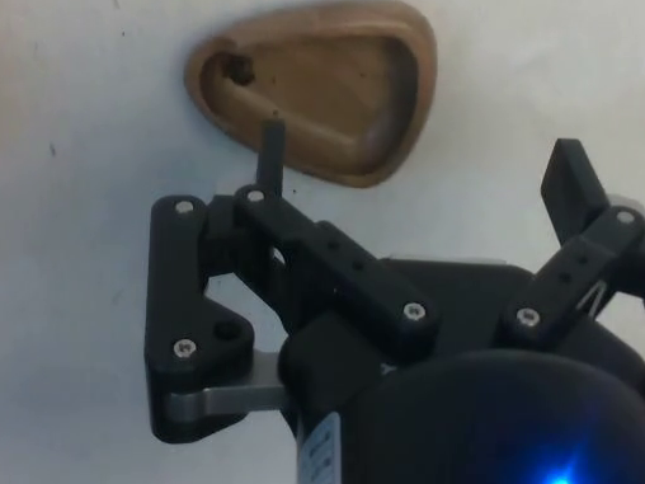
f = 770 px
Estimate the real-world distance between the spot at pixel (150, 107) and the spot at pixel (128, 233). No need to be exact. Just about 7 cm.
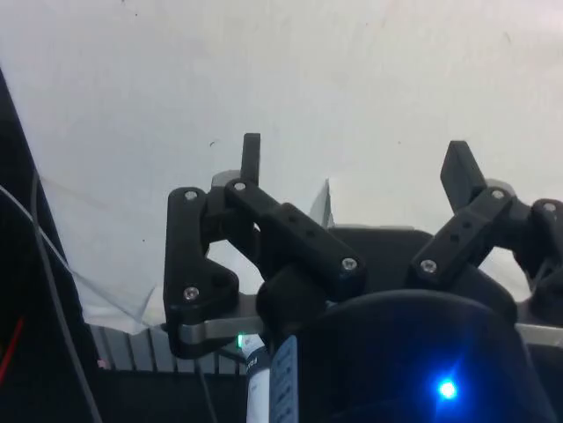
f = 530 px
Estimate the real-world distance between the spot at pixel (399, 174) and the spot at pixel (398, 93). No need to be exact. Just about 12 cm.
